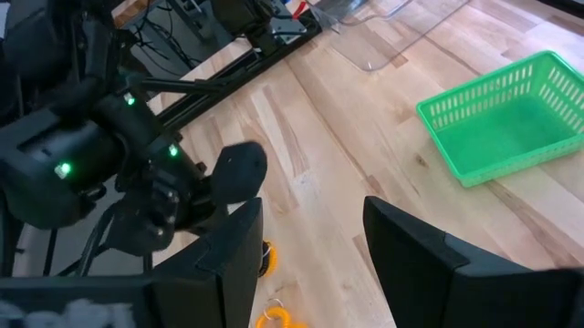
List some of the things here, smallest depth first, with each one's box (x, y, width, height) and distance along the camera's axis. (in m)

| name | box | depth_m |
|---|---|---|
| green plastic basket | [417, 51, 167, 136] | 0.356 |
| clear plastic tray | [309, 0, 159, 71] | 0.547 |

